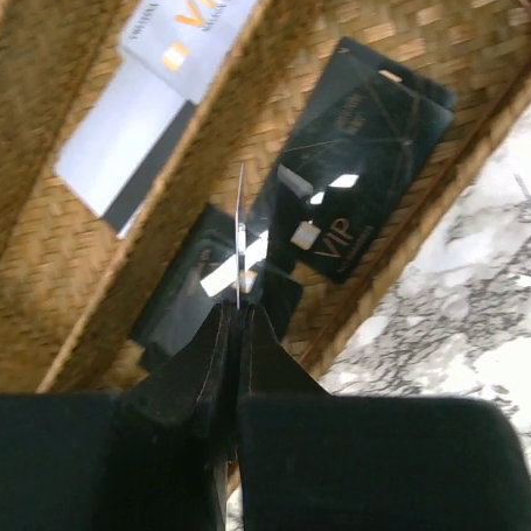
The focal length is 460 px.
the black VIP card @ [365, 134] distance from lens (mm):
192
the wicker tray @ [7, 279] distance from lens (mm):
252
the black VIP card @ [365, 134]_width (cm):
5.4
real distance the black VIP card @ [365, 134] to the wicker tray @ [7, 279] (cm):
20.5
